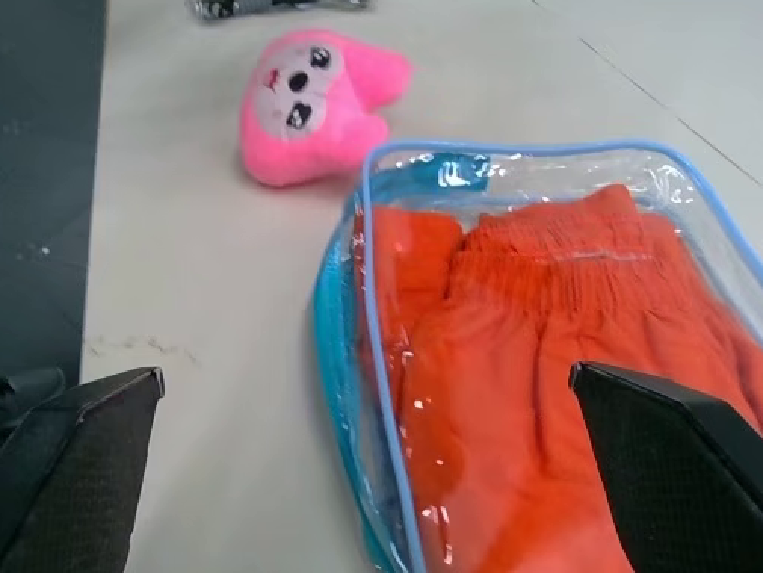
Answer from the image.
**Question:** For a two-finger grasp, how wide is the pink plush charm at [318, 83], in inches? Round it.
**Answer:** 3 inches

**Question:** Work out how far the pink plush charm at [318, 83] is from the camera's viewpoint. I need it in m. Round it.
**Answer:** It's 0.31 metres away.

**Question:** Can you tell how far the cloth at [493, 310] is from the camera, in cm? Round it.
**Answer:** Its depth is about 25 centimetres.

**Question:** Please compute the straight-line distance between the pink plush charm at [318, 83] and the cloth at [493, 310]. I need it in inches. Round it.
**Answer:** Roughly 6 inches.

